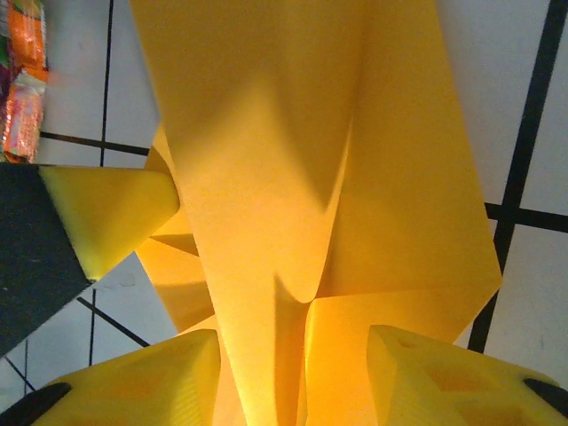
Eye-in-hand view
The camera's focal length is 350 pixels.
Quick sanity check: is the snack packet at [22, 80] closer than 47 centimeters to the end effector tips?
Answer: Yep
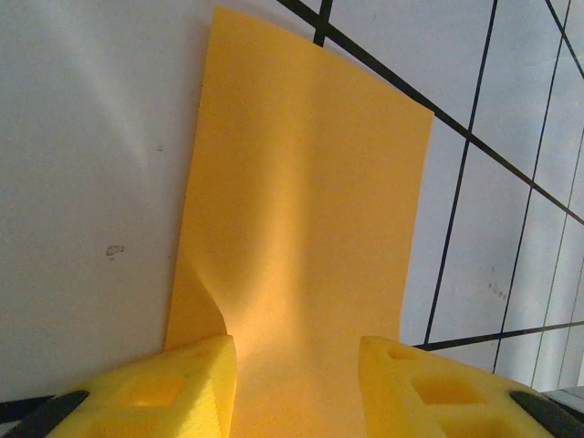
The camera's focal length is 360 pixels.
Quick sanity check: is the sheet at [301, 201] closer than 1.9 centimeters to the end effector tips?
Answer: Nope
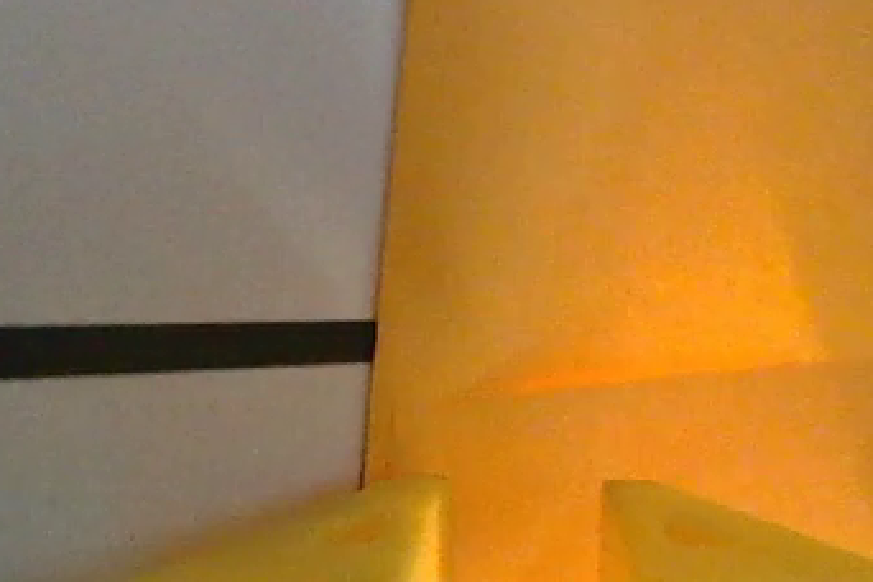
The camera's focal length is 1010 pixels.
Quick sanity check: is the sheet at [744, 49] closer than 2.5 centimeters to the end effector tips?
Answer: Nope
